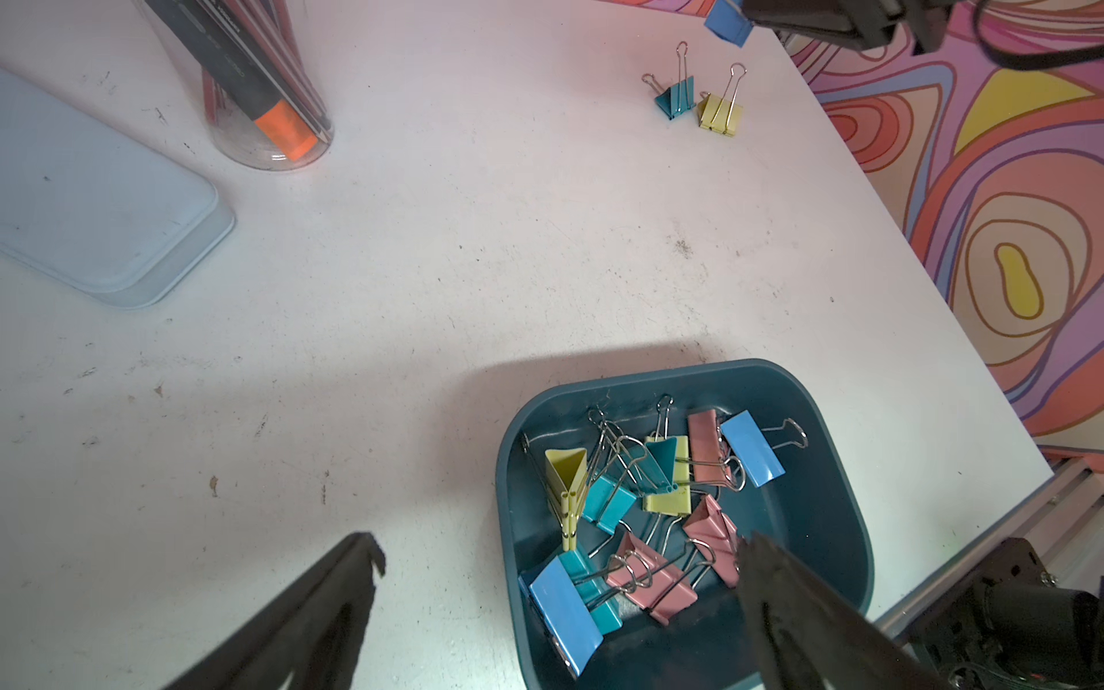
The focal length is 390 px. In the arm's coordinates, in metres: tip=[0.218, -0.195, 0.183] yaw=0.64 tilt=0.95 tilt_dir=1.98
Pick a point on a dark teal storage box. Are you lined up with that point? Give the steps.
Dark teal storage box: at (802, 509)
Where the gripper would land if lowered straight down: (470, 545)
Offset right in the picture ≈ 0.249 m
Offset up in the picture ≈ 0.021 m
Picture right, in the arm's axes = (cos(yaw), sin(yaw)) = (cos(0.64), sin(0.64)) = (0.802, 0.597)
Picture up, in the arm's axes = (-sin(yaw), cos(yaw)) = (-0.597, 0.802)
Move = offset right * picture right + offset up * picture up = 0.249 * (0.802, 0.597) + 0.021 * (-0.597, 0.802) = (0.187, 0.165) m
Target = tip + move = (0.218, -0.195) + (0.187, 0.165) = (0.405, -0.030) m
Distance to move = sqrt(0.187^2 + 0.165^2) = 0.249 m
Lined up (within 0.02 m)? 0.249 >= 0.02, so no
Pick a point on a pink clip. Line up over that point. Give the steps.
Pink clip: at (669, 595)
Where the gripper would land if lowered straight down: (470, 545)
Offset right in the picture ≈ 0.129 m
Offset up in the picture ≈ -0.028 m
Picture right, in the arm's axes = (cos(yaw), sin(yaw)) = (cos(0.64), sin(0.64)) = (0.802, 0.597)
Picture up, in the arm's axes = (-sin(yaw), cos(yaw)) = (-0.597, 0.802)
Move = offset right * picture right + offset up * picture up = 0.129 * (0.802, 0.597) + (-0.028) * (-0.597, 0.802) = (0.120, 0.055) m
Target = tip + move = (0.218, -0.195) + (0.120, 0.055) = (0.338, -0.140) m
Distance to move = sqrt(0.120^2 + 0.055^2) = 0.132 m
Lined up already (within 0.02 m)? 0.132 >= 0.02, so no
